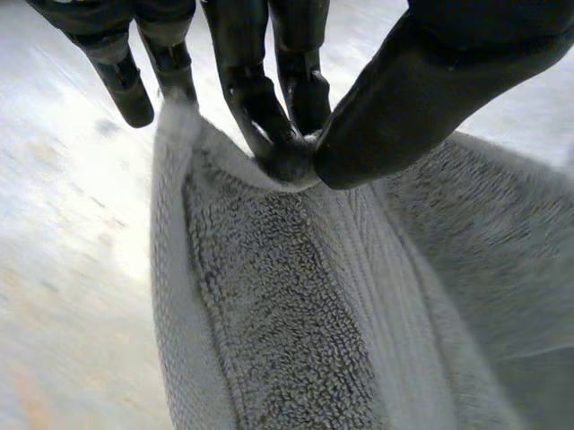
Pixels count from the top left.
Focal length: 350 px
From this vantage point, how far off is the spot at 141,416, in cm? -> The spot at 141,416 sits about 42.8 cm away.
Please report how much more distance separates the camera from the spot at 47,48 than from the spot at 112,351. I need it in cm. -> The gap is 22.5 cm.
Please tell me the depth of the spot at 40,296 as seen from the camera. I need it in cm. -> Depth: 50.5 cm.
Which of these two is further from the camera: the spot at 43,298, the spot at 93,181? -> The farther one is the spot at 93,181.
